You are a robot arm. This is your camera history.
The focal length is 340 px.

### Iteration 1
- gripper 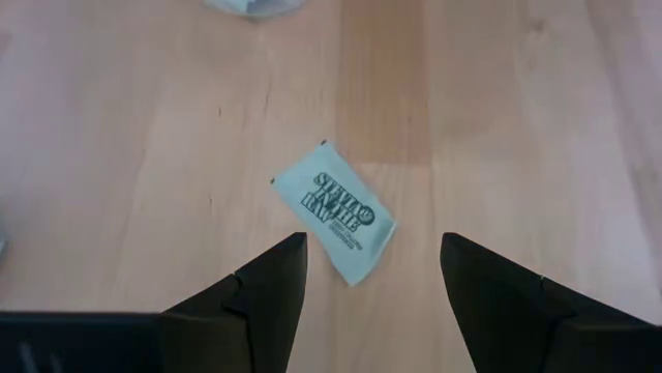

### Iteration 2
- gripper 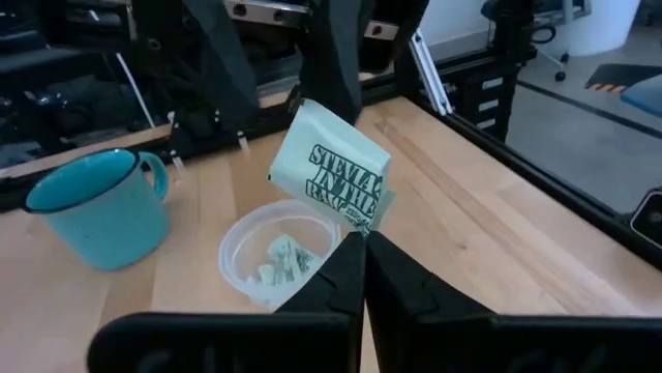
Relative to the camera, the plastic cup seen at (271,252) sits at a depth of 32.7 cm.
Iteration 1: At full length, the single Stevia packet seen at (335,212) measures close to 6.0 cm.
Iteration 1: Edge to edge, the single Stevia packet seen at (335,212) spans 3.3 cm.
